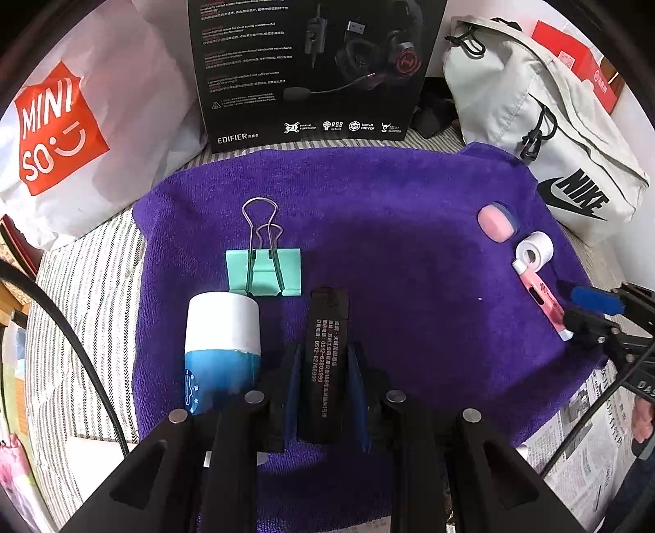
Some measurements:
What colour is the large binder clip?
Mint green

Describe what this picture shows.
A gripper reaches over a purple towel holding a few small items, with a headset box and two white bags behind it.

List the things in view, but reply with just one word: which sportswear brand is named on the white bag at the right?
Nike

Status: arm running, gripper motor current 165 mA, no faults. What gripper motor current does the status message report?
165 mA

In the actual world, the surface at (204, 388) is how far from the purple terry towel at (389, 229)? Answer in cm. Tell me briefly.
Approximately 14.8 cm.

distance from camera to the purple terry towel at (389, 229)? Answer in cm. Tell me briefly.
About 16.8 cm from the camera.

